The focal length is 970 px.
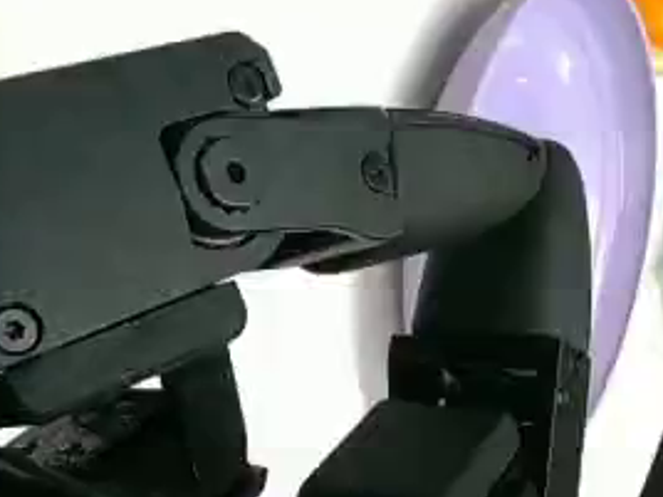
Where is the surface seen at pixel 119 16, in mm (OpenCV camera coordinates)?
(-44, -48, 218)

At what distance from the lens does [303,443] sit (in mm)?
285

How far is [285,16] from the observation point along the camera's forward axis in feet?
0.86

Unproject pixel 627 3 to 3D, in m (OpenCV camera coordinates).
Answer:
(0.115, -0.095, 0.380)

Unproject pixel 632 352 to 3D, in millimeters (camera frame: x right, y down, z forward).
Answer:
(168, 58, 528)

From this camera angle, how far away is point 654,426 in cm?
57.9

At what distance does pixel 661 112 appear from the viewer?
1.687 ft

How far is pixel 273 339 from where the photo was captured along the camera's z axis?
269 millimetres

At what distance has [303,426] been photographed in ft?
0.93

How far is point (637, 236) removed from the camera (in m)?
0.44

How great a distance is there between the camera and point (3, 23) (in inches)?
7.69

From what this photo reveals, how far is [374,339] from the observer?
0.31 m
